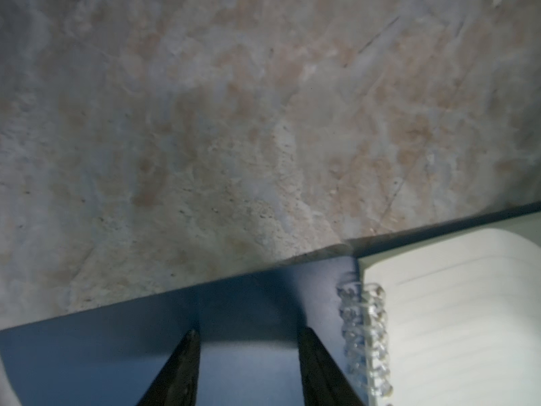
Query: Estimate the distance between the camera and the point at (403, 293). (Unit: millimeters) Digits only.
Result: 103
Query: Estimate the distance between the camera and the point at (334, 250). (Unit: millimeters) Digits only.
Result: 96
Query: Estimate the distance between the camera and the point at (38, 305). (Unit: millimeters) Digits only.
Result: 82
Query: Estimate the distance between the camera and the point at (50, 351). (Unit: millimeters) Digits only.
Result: 83
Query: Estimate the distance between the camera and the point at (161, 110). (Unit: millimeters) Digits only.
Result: 76
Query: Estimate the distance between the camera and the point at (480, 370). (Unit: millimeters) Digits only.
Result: 117
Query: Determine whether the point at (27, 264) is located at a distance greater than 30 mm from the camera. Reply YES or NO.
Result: YES
